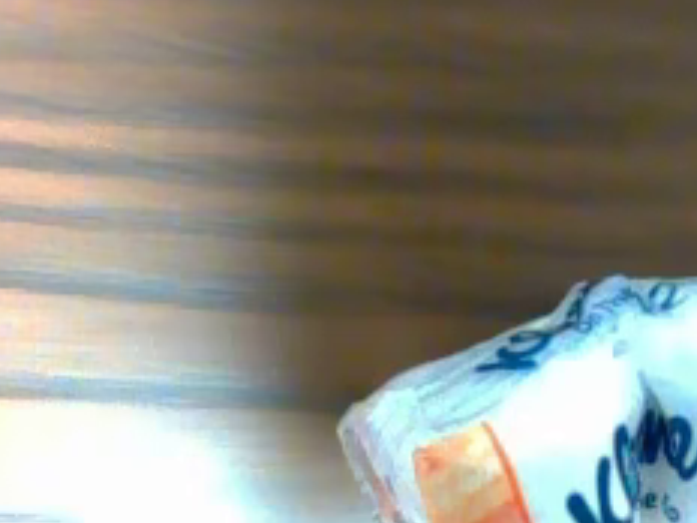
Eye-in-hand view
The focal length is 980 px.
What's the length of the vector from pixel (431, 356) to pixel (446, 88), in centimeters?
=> 3.1
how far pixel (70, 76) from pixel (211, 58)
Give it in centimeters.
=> 1.6
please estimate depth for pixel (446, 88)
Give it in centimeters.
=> 11.6
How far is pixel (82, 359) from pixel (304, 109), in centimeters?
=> 4.0
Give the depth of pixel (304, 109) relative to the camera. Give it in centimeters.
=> 11.8
